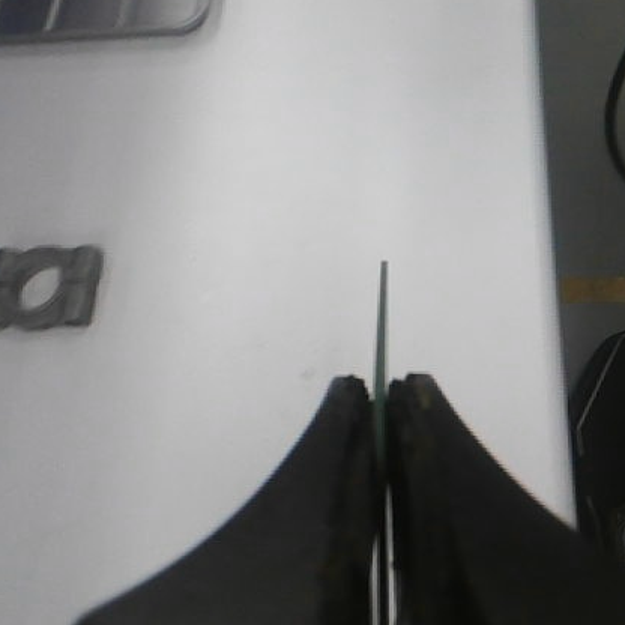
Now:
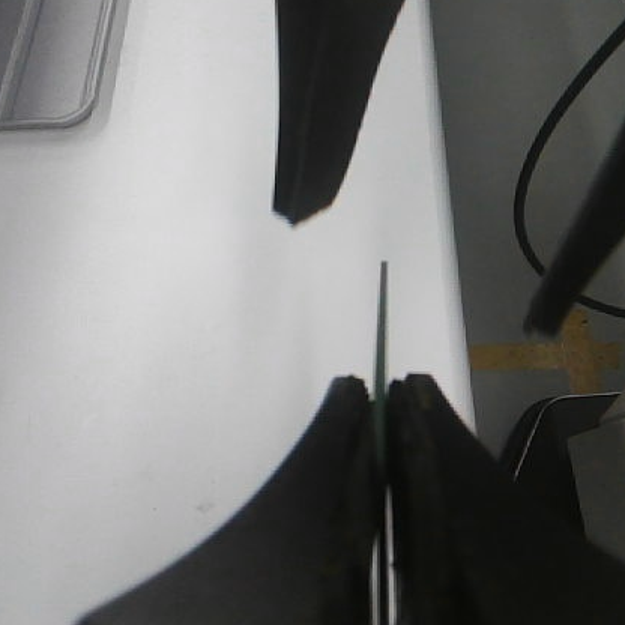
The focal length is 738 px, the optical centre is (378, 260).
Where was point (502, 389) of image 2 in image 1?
[579, 319]
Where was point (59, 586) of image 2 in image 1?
[186, 433]
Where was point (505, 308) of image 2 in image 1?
[586, 240]
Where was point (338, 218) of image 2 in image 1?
[433, 121]
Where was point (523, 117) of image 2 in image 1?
[614, 45]
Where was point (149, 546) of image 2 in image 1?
[262, 404]
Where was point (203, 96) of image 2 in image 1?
[306, 5]
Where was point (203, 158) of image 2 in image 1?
[307, 64]
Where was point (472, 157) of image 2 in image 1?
[559, 85]
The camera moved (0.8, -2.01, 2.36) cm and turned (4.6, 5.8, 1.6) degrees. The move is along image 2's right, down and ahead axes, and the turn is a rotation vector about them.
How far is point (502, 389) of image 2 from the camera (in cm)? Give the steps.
In image 1: (579, 319)
Lens distortion: small
With the camera's turn undone = (579, 319) rotated by (-4.6, -5.8, -1.6) degrees = (504, 373)
Parallax in y = 373 - 389 = -16 px
Pixels from centre = 373 - 260 = 113 px
Depth = (focal length * move down - pixels from centre * move ahead) / parallax = (738 * (-2.01) - 113 * 2.36) / (-16) = (-1483.38 - 266.68) / (-16) = -1750.06 / (-16) = 109.4 cm
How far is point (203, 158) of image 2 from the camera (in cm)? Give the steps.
In image 1: (307, 64)
Lens distortion: small
With the camera's turn undone = (307, 64) rotated by (-4.6, -5.8, -1.6) degrees = (228, 127)
Parallax in y = 127 - 158 = -31 px
Pixels from centre = 127 - 260 = -133 px
Depth = (focal length * move down - pixels from centre * move ahead) / parallax = (738 * (-2.01) - (-133) * 2.36) / (-31) = (-1483.38 - (-313.88)) / (-31) = -1169.5 / (-31) = 37.7 cm
